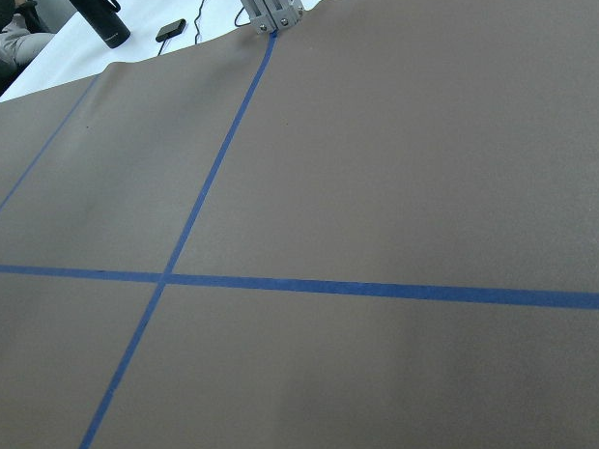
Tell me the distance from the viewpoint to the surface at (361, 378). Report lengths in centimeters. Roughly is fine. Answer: 28 cm
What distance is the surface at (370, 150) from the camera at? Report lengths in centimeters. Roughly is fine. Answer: 39 cm
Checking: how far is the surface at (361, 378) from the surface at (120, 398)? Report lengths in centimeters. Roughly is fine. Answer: 20 cm
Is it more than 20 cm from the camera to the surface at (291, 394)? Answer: yes
